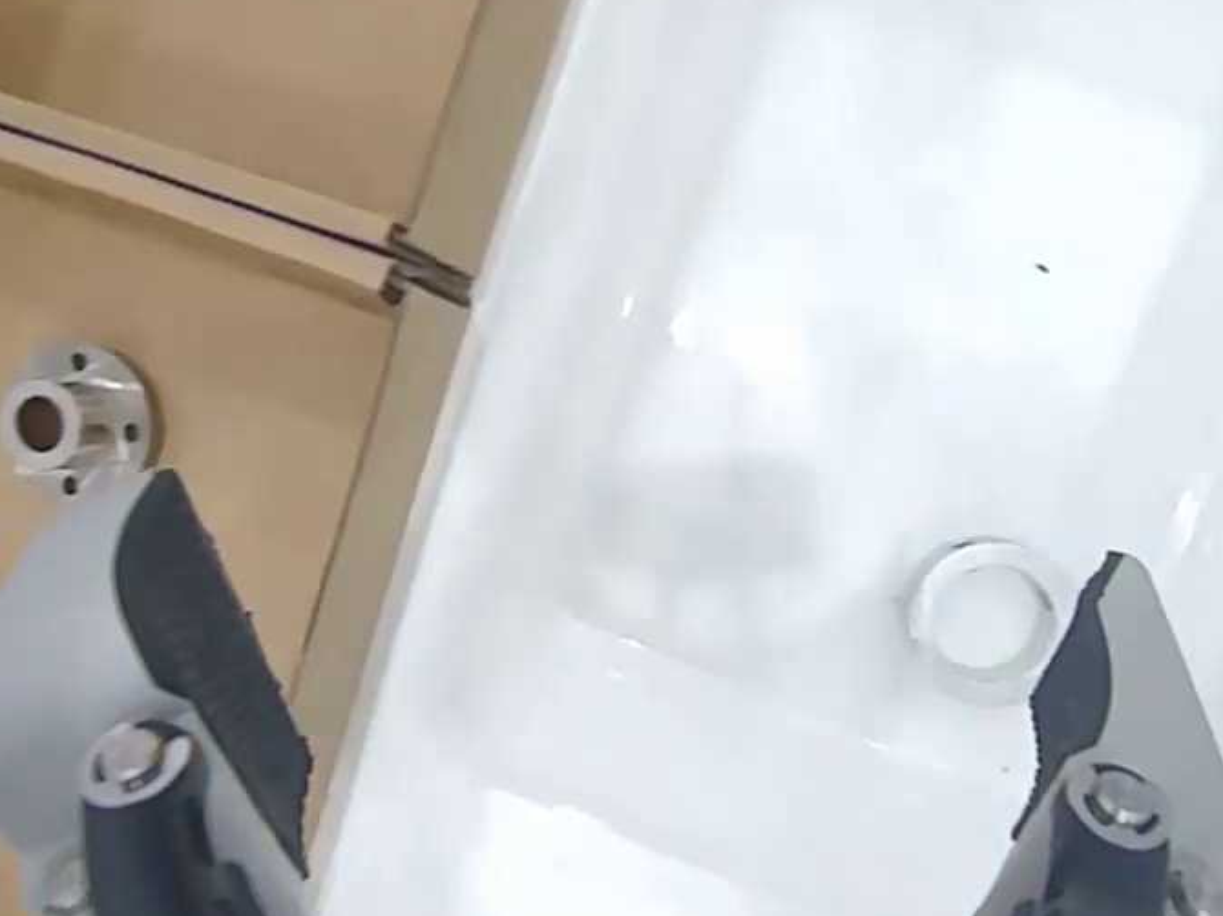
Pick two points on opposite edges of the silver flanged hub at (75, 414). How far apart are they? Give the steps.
Physical size: about 4.7 cm
Opposite edges: (2, 446), (143, 386)
Size in the image = sqrt((143 - 2)^2 + (446 - 386)^2) = 153 px
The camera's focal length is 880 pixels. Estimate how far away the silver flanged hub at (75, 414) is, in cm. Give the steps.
Distance from the camera = focal length * physical size / size in the image = 880 * 4.7 / 153 = 27.0 cm
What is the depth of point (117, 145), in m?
0.221
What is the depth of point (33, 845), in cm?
8.1
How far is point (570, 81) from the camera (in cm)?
26.9
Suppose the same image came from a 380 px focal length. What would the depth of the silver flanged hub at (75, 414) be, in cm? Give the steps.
Distance from the camera = focal length * physical size / size in the image = 380 * 4.7 / 153 = 11.7 cm
